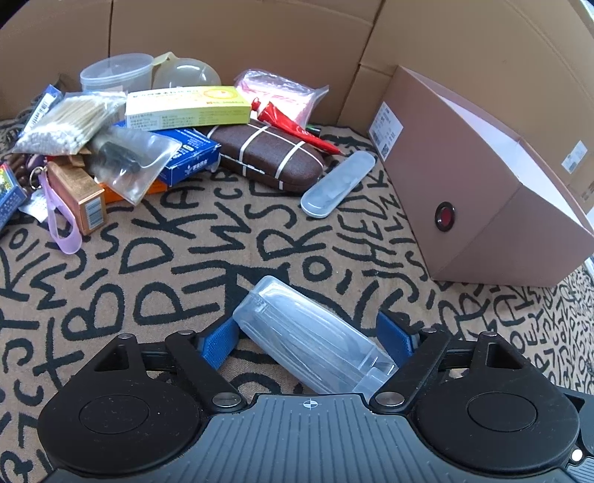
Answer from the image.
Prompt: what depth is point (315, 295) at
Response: That's 19.0 cm.

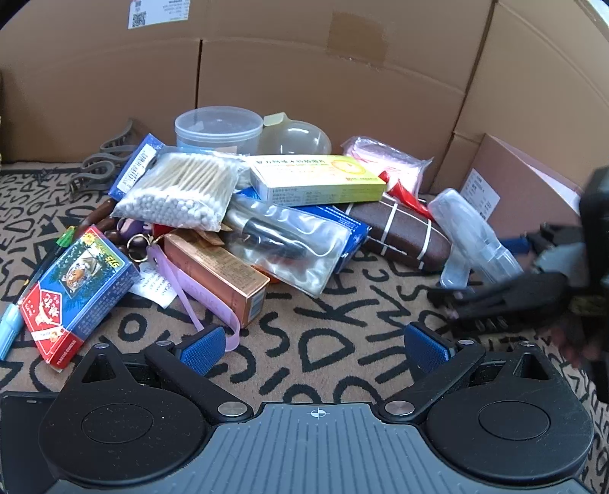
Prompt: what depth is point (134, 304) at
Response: That's 17.0 cm.

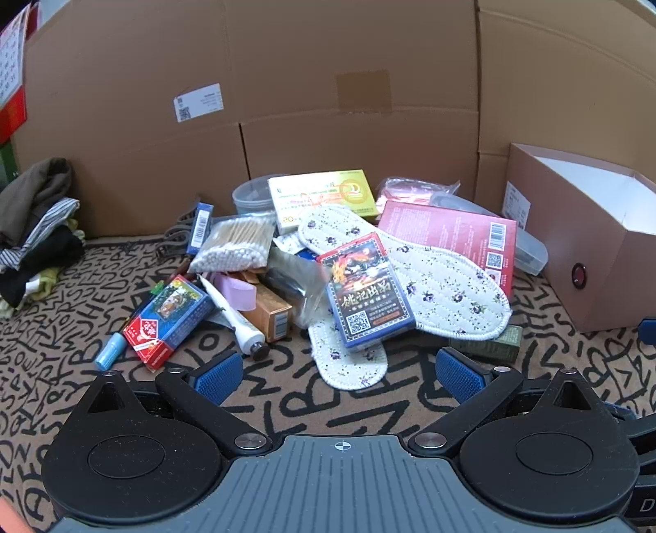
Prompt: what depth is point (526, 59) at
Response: That's 29.1 cm.

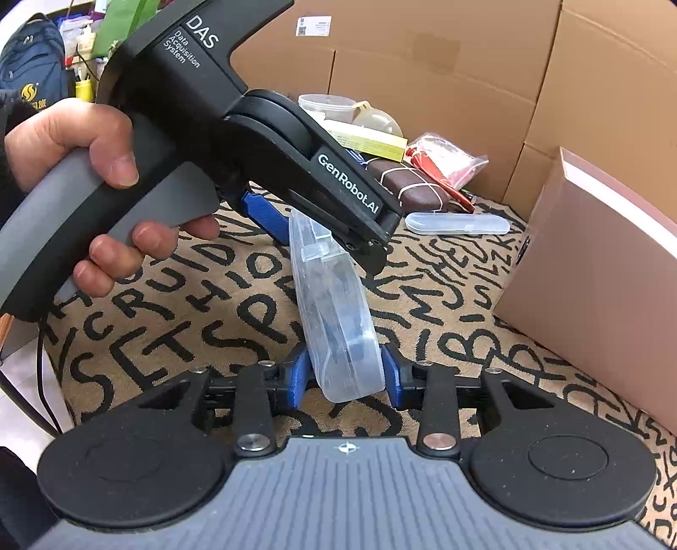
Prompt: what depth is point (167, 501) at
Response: That's 3.5 cm.

